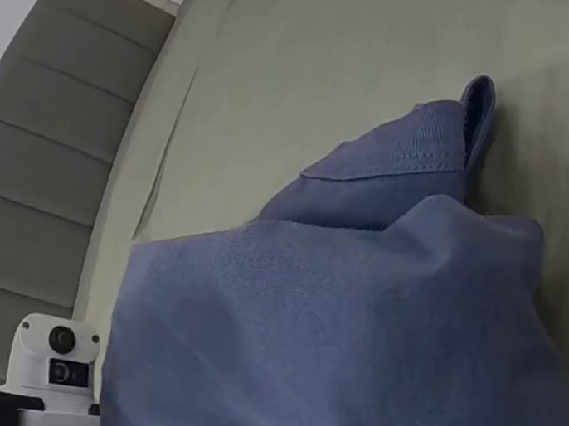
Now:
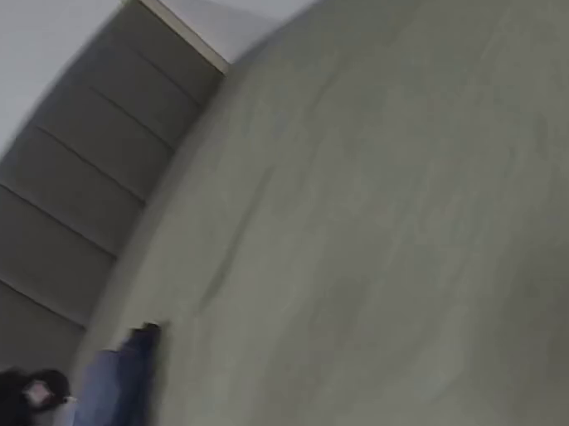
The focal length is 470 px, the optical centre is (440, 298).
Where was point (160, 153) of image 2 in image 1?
[122, 110]
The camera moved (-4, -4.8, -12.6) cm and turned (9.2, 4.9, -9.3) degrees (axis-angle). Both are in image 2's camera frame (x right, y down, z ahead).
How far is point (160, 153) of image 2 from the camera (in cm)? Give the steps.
In image 1: (122, 110)
Lens distortion: too large to triangulate
Estimated depth ≈ 96.7 cm
